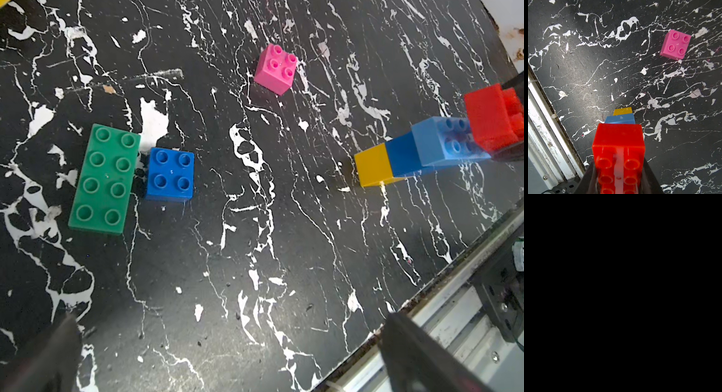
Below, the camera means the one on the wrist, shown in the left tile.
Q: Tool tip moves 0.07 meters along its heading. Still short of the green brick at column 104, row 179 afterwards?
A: yes
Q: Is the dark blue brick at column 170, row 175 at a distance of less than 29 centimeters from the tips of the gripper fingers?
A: yes
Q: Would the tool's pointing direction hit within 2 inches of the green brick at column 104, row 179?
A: no
